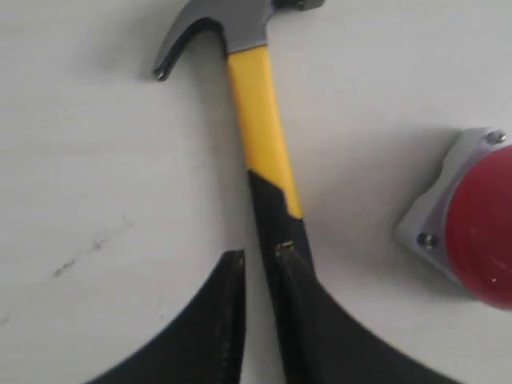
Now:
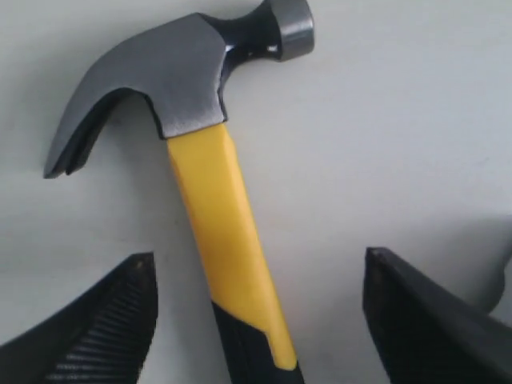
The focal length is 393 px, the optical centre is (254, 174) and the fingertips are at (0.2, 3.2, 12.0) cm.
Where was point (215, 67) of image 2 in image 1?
[264, 6]
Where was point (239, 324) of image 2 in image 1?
[265, 182]
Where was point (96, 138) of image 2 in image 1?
[179, 56]
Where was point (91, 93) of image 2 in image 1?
[185, 20]
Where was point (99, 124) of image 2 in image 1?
[185, 45]
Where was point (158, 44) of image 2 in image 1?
out of view
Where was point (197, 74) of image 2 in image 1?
[252, 10]
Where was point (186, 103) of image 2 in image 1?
[244, 29]
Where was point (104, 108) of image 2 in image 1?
[190, 34]
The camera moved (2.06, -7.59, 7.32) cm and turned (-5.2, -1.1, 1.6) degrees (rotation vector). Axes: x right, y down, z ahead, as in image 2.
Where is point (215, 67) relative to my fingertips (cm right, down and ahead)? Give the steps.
Match in image 1: (264, 6)
Lens distortion: small
Corrected for the turn = (264, 6) rotated by (5.2, 1.1, -1.6) degrees = (267, -38)
Shift in y = -38 − 67 = -105 px
Pixels from centre = -38 − 174 = -212 px
Depth = (focal length × move down − pixels from centre × move ahead) ÷ shift = (393 × (-7.59) − (-212) × 7.32) ÷ (-105) = (-2982.87 − (-1551.84)) ÷ (-105) = -1431.03 ÷ (-105) = 13.6 cm
Right of the camera = (x − centre x) × depth ÷ focal length = (215 − 254) × 13.6 ÷ 393 = -1.3 cm
Down from the camera = (y − centre y) × depth ÷ focal length = (67 − 174) × 13.6 ÷ 393 = -3.7 cm
Offset = (right, down, depth) − fingertips = (-1.3, -3.7, 13.6) − (0.2, 3.2, 12.0) = (-1.5, -6.9, 1.6) cm
Between the fingers? no
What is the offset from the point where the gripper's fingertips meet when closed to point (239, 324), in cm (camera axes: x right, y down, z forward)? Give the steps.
Match in image 1: (265, 182)
Lens distortion: small
Corrected for the turn = (265, 182) rotated by (5.2, 1.1, -1.6) degrees = (272, 146)
Shift in y = 146 − 324 = -178 px
Pixels from centre = 146 − 174 = -28 px
Depth = (focal length × move down − pixels from centre × move ahead) ÷ shift = (393 × (-7.59) − (-28) × 7.32) ÷ (-178) = (-2982.87 − (-204.96)) ÷ (-178) = -2777.91 ÷ (-178) = 15.6 cm
Right of the camera = (x − centre x) × depth ÷ focal length = (239 − 254) × 15.6 ÷ 393 = -0.6 cm
Down from the camera = (y − centre y) × depth ÷ focal length = (324 − 174) × 15.6 ÷ 393 = 6.0 cm
Offset = (right, down, depth) − fingertips = (-0.6, 6.0, 15.6) − (0.2, 3.2, 12.0) = (-0.8, 2.8, 3.6) cm
Between the fingers? no
